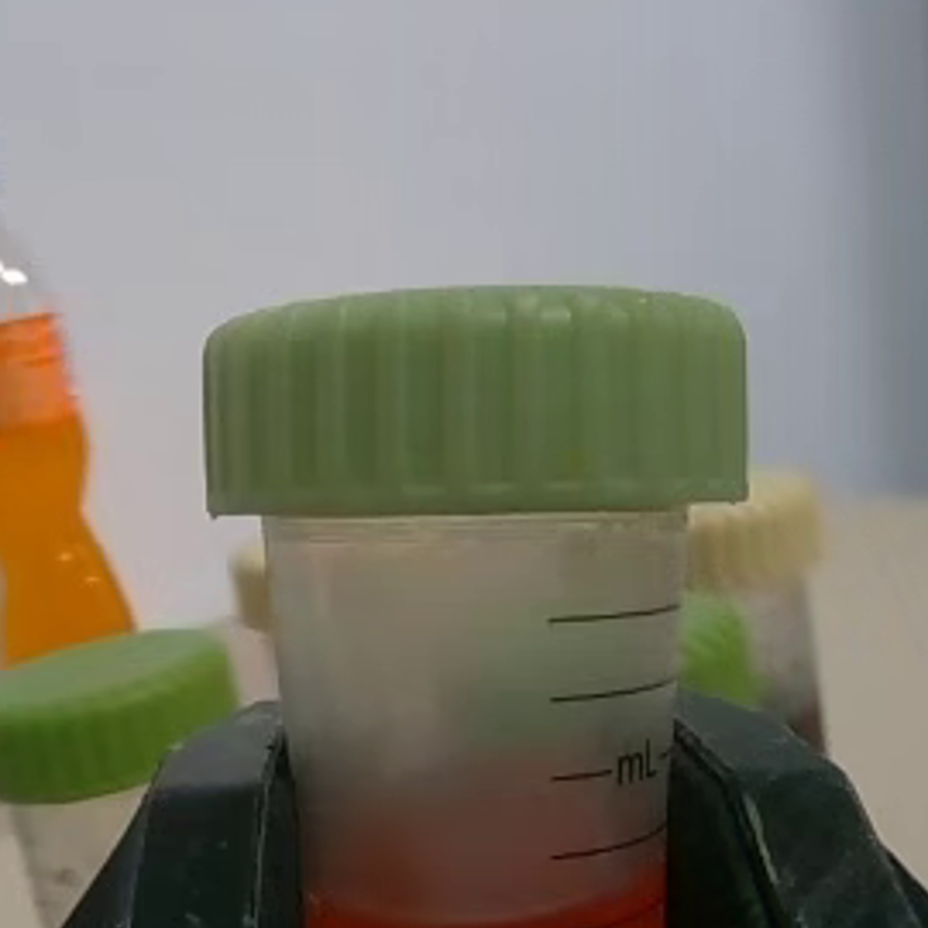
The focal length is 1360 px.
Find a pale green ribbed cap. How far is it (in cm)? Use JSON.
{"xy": [417, 400], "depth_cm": 7.3}
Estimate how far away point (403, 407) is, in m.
0.073
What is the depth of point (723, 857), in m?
0.074
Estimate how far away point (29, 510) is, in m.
0.586
